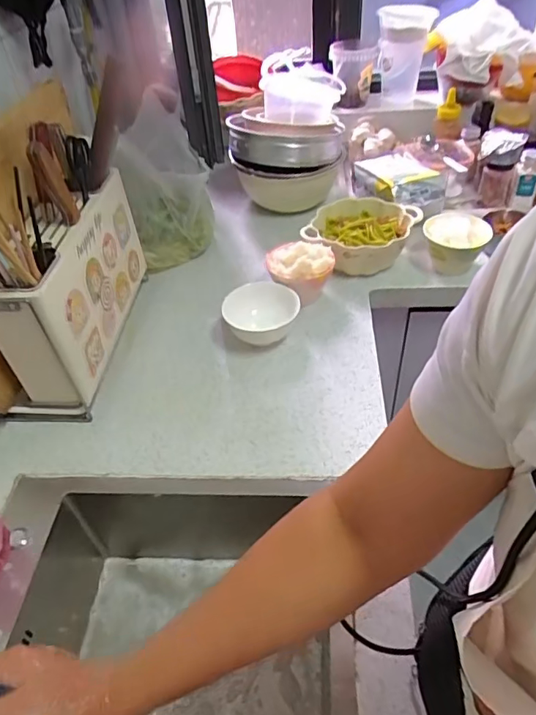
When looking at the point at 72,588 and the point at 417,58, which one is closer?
the point at 72,588

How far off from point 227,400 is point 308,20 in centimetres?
131.7

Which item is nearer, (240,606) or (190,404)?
(240,606)

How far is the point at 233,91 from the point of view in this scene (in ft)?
3.964

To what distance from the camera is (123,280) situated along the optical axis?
84.4 centimetres

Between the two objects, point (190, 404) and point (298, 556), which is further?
point (190, 404)

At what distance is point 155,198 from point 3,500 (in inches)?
23.11

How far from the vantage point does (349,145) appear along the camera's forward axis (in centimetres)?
118.2

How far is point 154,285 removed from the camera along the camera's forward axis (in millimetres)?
997

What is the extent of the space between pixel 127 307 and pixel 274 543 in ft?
1.957

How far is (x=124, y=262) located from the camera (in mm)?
844

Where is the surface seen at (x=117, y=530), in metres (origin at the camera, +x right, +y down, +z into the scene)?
(-0.224, 0.257, 0.752)

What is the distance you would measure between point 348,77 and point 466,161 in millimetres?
365

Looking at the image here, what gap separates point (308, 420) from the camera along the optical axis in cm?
73.5

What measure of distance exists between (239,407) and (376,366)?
228mm

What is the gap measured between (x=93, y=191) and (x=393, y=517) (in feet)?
2.230

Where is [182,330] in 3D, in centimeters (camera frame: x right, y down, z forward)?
(-15.3, -4.9, 90.4)

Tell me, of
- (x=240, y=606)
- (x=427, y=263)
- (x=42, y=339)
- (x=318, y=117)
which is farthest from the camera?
(x=318, y=117)

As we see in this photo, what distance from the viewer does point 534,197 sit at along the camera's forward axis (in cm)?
107.9

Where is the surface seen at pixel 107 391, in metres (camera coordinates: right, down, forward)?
(-0.255, 0.054, 0.800)

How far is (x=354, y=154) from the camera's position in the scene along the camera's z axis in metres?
1.166

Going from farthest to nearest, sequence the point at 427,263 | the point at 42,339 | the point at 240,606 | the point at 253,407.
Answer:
the point at 427,263, the point at 253,407, the point at 42,339, the point at 240,606

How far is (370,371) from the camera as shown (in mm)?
797
